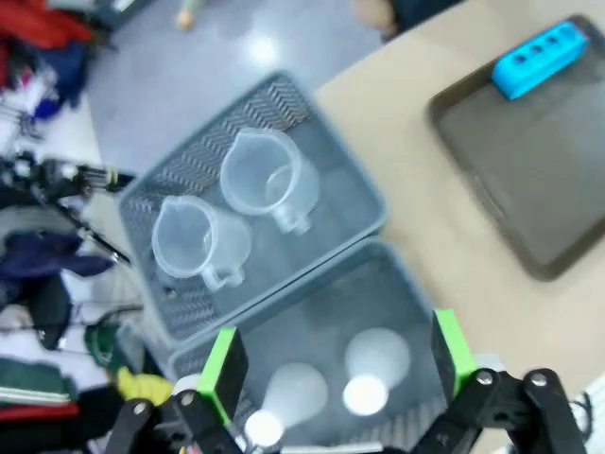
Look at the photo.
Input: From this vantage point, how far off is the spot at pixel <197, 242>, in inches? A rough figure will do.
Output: About 20 in from the camera.
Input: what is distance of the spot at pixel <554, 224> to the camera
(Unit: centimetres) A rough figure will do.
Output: Roughly 37 cm.
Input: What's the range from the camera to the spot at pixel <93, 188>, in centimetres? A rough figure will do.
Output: Estimated at 93 cm.
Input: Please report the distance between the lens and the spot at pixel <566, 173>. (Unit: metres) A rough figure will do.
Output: That's 0.37 m.
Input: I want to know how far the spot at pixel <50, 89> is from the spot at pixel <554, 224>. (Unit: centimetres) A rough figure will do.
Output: About 293 cm, straight-line.
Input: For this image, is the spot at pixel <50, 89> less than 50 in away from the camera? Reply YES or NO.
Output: NO
